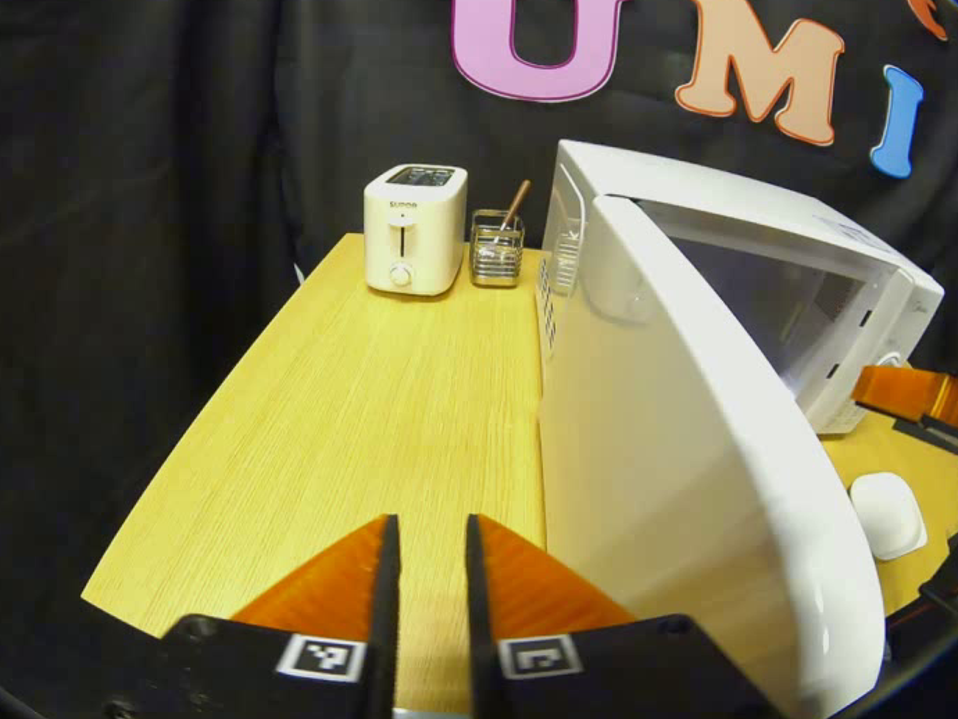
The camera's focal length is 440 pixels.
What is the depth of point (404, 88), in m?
0.679
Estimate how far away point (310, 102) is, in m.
0.690
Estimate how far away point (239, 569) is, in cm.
25.5
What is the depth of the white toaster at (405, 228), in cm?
58.5
